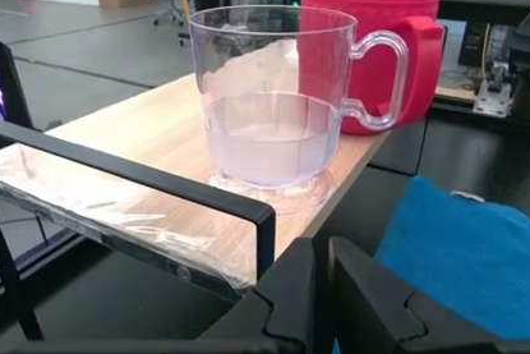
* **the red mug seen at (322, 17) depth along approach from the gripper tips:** 123 millimetres
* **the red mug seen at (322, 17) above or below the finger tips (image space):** above
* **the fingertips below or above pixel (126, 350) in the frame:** above
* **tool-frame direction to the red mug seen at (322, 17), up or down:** up
